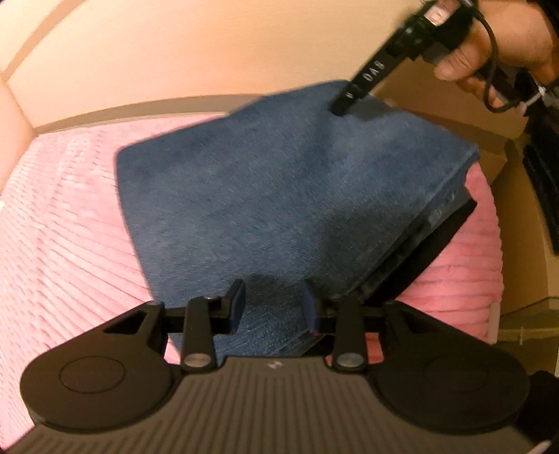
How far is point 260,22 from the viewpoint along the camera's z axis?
273 millimetres

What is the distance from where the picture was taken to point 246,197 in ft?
0.730

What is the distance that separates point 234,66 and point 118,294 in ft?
1.207

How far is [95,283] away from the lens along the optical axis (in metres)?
0.308

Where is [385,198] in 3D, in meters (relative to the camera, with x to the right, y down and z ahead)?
(0.092, -0.022, 0.203)

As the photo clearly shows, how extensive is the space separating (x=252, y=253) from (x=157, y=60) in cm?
39.8

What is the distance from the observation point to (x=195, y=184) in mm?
233

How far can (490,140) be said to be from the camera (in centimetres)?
28.7

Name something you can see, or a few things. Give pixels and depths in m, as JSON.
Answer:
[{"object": "folded jeans", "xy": [287, 196], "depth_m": 0.217}, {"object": "pink ribbed blanket", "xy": [66, 224], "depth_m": 0.381}]

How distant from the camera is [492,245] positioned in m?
0.234

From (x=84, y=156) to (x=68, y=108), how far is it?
25.3 cm

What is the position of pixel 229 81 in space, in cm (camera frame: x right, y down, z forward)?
(-7.4, -22.9, 37.0)

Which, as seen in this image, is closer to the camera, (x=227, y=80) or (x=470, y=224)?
(x=470, y=224)

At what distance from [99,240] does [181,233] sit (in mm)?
236

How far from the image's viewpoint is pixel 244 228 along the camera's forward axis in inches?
8.27

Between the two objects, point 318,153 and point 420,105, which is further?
point 420,105

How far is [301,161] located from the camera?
0.750 feet

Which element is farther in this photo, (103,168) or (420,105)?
(103,168)
